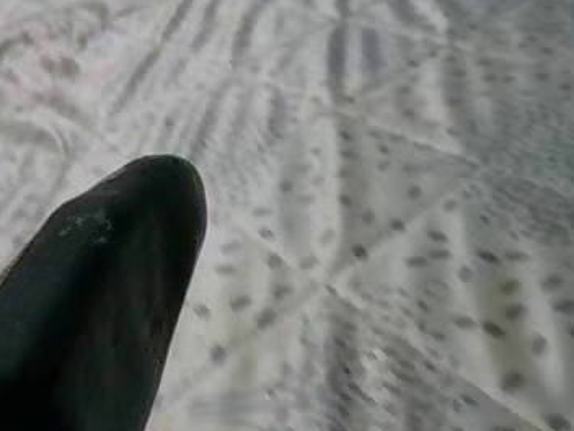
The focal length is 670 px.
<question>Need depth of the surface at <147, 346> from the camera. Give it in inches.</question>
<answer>3.4 in</answer>
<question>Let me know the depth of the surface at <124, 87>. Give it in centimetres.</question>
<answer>45.8 cm</answer>
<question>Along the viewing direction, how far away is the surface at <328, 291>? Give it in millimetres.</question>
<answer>260 mm</answer>
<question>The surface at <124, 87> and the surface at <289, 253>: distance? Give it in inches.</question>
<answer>9.1 in</answer>
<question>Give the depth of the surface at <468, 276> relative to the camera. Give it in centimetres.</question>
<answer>24.9 cm</answer>
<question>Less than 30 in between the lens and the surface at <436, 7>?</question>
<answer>yep</answer>
